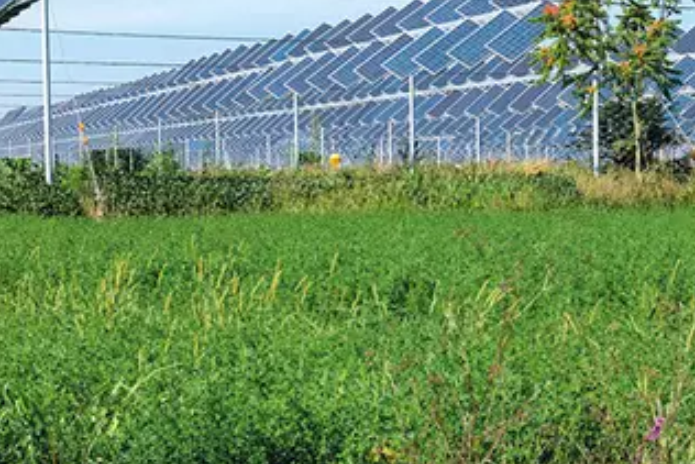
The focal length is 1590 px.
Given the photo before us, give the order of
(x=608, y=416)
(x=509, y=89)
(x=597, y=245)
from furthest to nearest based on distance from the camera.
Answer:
(x=509, y=89), (x=597, y=245), (x=608, y=416)

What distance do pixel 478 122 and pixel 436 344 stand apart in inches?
1530

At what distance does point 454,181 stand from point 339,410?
1903 cm

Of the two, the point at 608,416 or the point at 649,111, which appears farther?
the point at 649,111

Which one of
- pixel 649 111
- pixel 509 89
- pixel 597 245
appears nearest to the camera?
pixel 597 245

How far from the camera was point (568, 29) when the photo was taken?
27.8 m

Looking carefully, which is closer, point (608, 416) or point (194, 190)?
point (608, 416)

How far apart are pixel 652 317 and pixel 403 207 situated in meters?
14.2

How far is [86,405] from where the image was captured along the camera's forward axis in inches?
224

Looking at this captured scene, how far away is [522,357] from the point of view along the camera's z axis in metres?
6.11

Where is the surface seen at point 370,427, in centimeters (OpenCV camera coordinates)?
(7, 62, 508)

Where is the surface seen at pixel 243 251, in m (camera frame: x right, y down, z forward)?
(-0.74, 0.15, 11.64)

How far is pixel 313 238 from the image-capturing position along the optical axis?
1311 centimetres

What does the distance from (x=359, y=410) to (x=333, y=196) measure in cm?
1837

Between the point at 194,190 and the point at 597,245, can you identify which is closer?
the point at 597,245

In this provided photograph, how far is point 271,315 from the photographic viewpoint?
807cm

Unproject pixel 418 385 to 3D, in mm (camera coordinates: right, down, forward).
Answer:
(247, 535, 5532)

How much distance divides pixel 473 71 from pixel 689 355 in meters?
36.8

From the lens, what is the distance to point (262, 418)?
16.7ft

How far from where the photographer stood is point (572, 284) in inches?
381

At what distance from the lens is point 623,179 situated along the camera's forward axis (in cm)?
2440

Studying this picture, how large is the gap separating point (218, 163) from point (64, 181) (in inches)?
977

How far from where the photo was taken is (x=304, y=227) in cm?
1496
